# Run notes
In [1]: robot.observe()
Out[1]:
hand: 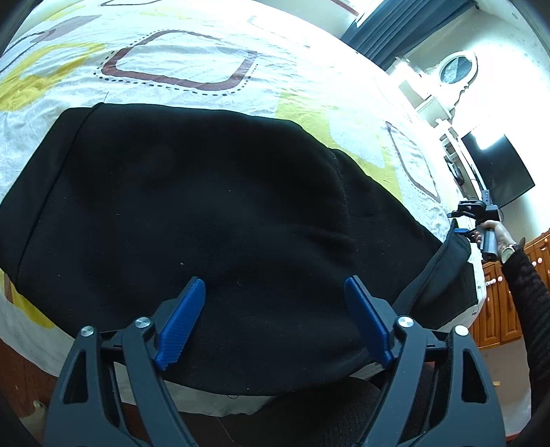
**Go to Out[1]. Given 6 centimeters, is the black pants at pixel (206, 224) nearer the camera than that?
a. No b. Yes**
a.

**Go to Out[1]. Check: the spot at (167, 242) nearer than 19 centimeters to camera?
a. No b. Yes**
b.

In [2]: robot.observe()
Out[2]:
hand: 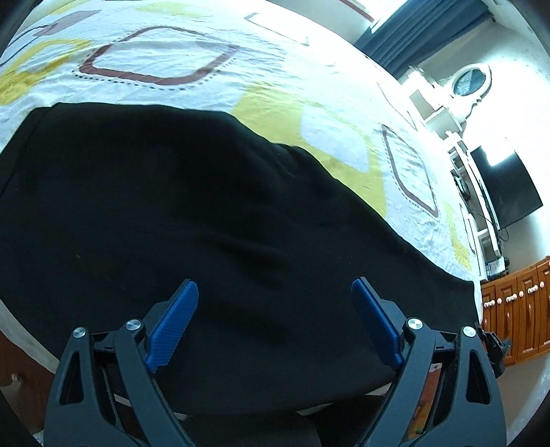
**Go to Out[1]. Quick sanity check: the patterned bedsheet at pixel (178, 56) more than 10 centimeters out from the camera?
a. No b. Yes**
b.

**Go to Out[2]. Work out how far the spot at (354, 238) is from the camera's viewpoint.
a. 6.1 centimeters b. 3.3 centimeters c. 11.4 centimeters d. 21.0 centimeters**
d.

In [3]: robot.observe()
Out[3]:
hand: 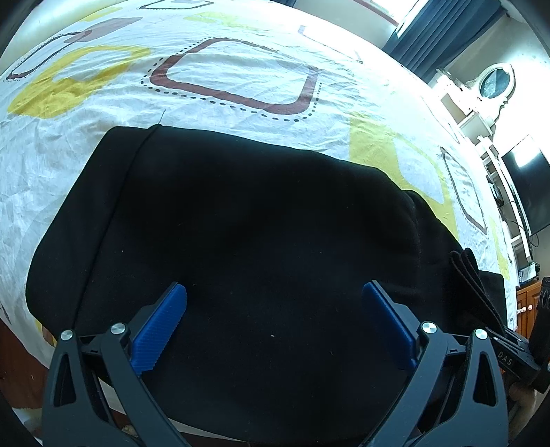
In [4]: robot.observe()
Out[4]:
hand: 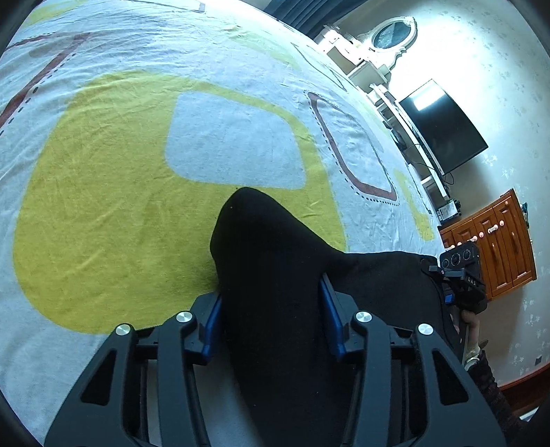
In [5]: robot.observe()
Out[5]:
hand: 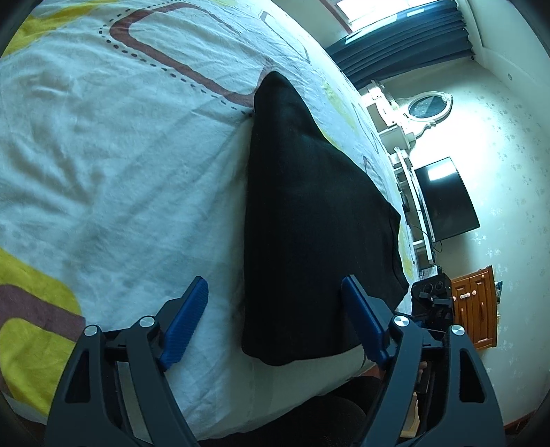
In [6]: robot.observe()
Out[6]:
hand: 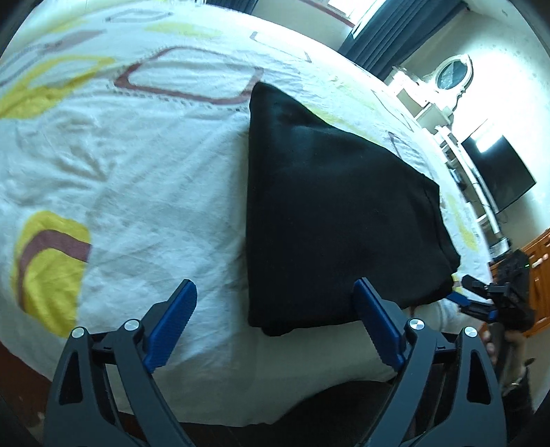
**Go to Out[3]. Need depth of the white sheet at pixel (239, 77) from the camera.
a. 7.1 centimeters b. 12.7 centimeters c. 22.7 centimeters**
c.

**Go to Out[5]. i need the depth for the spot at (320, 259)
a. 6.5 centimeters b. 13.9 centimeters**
b.

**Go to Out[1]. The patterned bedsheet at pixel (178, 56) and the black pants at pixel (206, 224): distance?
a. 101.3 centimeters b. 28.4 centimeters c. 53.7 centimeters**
b.

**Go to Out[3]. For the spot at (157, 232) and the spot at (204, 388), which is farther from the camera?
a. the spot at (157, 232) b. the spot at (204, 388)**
a.

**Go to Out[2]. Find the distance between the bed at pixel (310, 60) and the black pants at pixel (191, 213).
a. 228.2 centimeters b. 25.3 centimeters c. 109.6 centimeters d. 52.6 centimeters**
d.

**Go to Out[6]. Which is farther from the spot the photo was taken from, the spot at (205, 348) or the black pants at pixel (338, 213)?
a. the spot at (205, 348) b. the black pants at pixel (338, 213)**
b.

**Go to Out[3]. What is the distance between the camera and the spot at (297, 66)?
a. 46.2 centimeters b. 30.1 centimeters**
b.

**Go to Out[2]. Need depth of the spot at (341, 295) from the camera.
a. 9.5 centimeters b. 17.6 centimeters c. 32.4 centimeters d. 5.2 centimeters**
b.

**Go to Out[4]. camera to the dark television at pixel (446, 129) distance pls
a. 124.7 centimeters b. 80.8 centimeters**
a.

